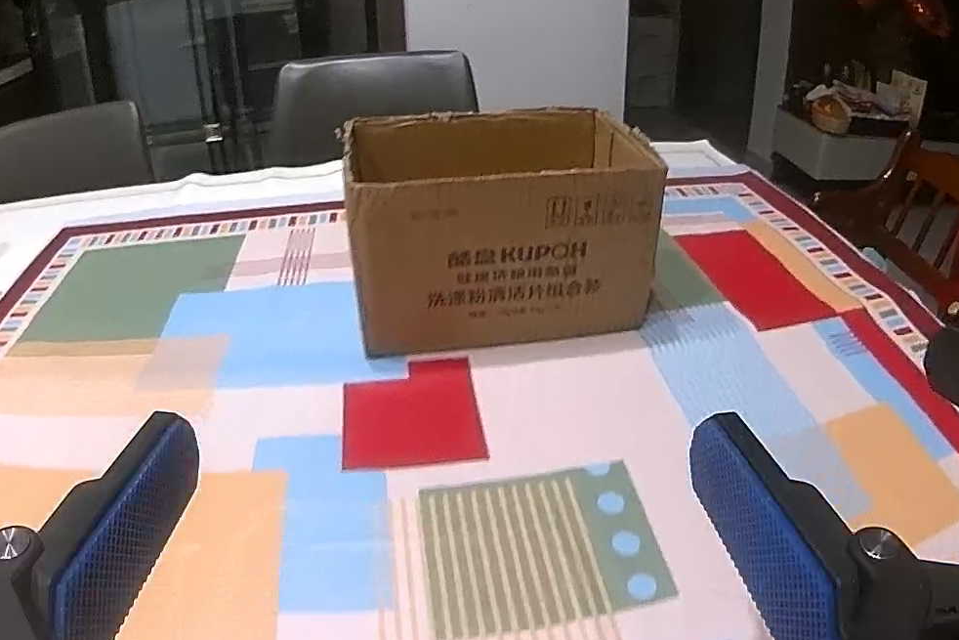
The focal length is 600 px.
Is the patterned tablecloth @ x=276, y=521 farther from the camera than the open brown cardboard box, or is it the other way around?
the open brown cardboard box
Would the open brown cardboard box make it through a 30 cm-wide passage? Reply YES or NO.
YES
